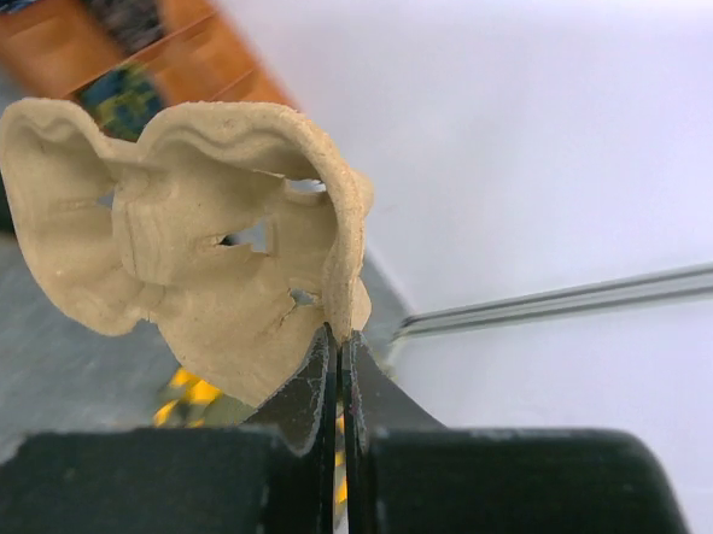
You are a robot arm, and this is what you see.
Along the camera's viewing axis, pixel (411,198) is 27.1 inches out.
The camera's distance to pixel (544,385) comes out to 22.5 inches.
Pixel (650,251) lies at roughly 22.6 inches from the camera.
Relative to the camera, pixel (533,245) is deeper than pixel (682,292) by 3.8 inches.
Pixel (232,86) has a depth from the camera of 24.5 inches.
Measured from the camera, pixel (304,27) is 23.4 inches away.
The distance separating pixel (304,27) and pixel (232,86) is roughly 4.8 inches.
